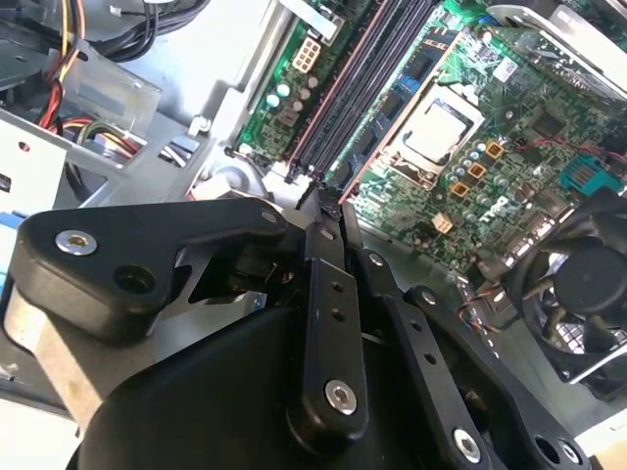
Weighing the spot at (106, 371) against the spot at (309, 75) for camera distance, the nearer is the spot at (106, 371).
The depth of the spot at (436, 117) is 26.9 cm.
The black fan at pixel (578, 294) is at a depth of 23.1 cm.
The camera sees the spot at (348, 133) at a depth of 27.3 cm.
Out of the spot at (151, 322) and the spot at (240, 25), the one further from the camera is the spot at (240, 25).
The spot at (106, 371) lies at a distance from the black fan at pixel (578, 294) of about 25.7 cm.
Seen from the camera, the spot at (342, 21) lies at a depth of 23.4 cm.
